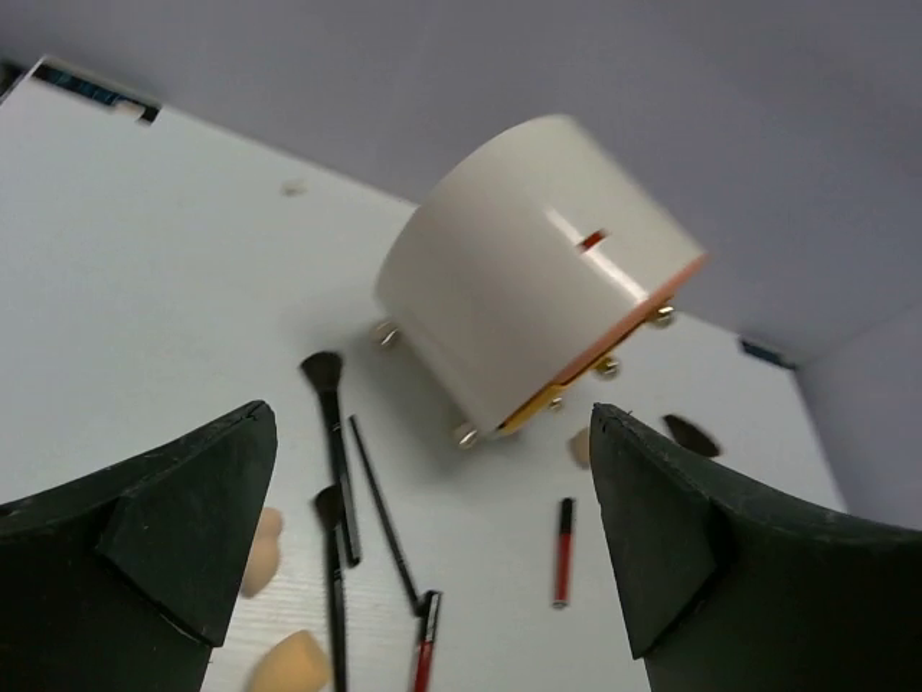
To be in line with the thin brush located at x=321, y=368, the fingertips should slide 11.3 cm to the left.
Only counting the approach direction, the thin brush located at x=321, y=368 is forward of the fingertip plane by 23.2 cm.
